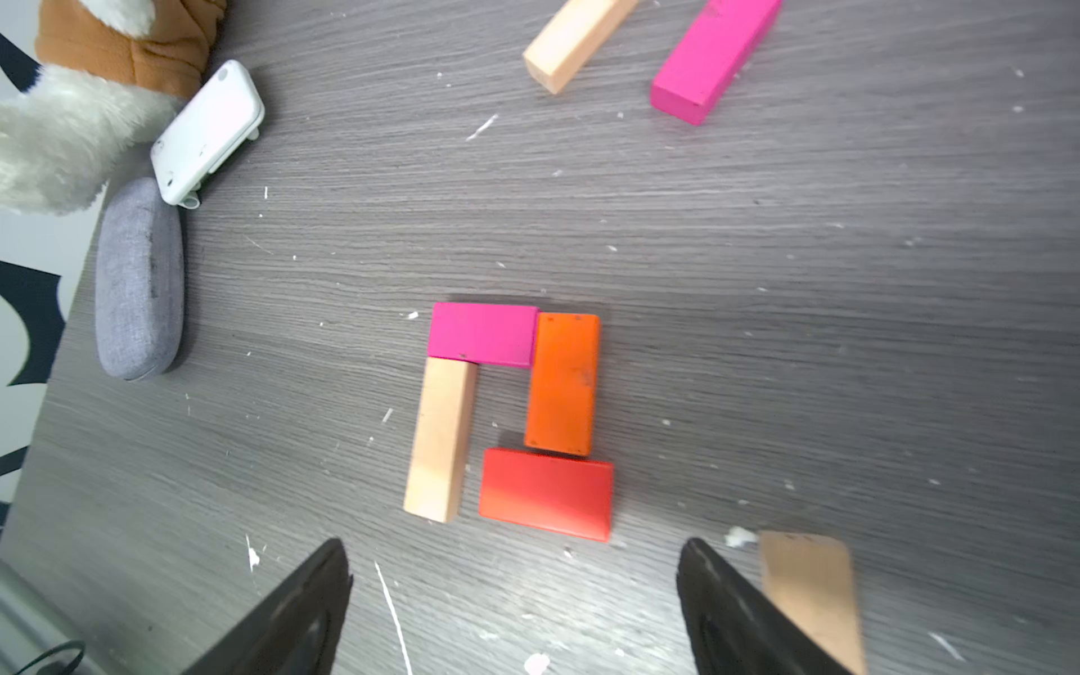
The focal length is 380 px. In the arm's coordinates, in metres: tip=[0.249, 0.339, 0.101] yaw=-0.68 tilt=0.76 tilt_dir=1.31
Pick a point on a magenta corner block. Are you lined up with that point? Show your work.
Magenta corner block: at (481, 333)
Where the gripper would land if lowered vertically: (584, 504)
Error right in the picture ≈ -0.051 m
Error up in the picture ≈ 0.074 m
Picture right, in the arm's axes = (cos(yaw), sin(yaw)) = (cos(-0.68), sin(-0.68)) = (0.778, -0.629)
Picture up, in the arm's axes = (-sin(yaw), cos(yaw)) = (0.629, 0.778)
Move = error right · picture right + error up · picture up = -0.051 · (0.778, -0.629) + 0.074 · (0.629, 0.778) = (0.007, 0.090) m
Goal = tip + move = (0.249, 0.339) + (0.007, 0.090) = (0.256, 0.429) m
Distance to move = √(0.007² + 0.090²) = 0.090 m
Lined up (within 0.02 m)? 0.090 ≥ 0.02, so no
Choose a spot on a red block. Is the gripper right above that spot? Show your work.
Red block: at (538, 490)
Where the gripper would land if lowered vertically: (584, 504)
Error right in the picture ≈ -0.021 m
Error up in the picture ≈ 0.004 m
Picture right, in the arm's axes = (cos(yaw), sin(yaw)) = (cos(-0.68), sin(-0.68)) = (0.778, -0.629)
Picture up, in the arm's axes = (-sin(yaw), cos(yaw)) = (0.629, 0.778)
Move = error right · picture right + error up · picture up = -0.021 · (0.778, -0.629) + 0.004 · (0.629, 0.778) = (-0.014, 0.016) m
Goal = tip + move = (0.249, 0.339) + (-0.014, 0.016) = (0.235, 0.355) m
Distance to move = √((-0.014)² + 0.016²) = 0.021 m
Lined up (within 0.02 m)? 0.021 ≥ 0.02, so no
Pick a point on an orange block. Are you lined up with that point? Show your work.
Orange block: at (567, 333)
Where the gripper would land if lowered vertically: (584, 504)
Error right in the picture ≈ -0.005 m
Error up in the picture ≈ 0.070 m
Picture right, in the arm's axes = (cos(yaw), sin(yaw)) = (cos(-0.68), sin(-0.68)) = (0.778, -0.629)
Picture up, in the arm's axes = (-sin(yaw), cos(yaw)) = (0.629, 0.778)
Move = error right · picture right + error up · picture up = -0.005 · (0.778, -0.629) + 0.070 · (0.629, 0.778) = (0.040, 0.058) m
Goal = tip + move = (0.249, 0.339) + (0.040, 0.058) = (0.289, 0.397) m
Distance to move = √(0.040² + 0.058²) = 0.070 m
Lined up (within 0.02 m)? 0.070 ≥ 0.02, so no
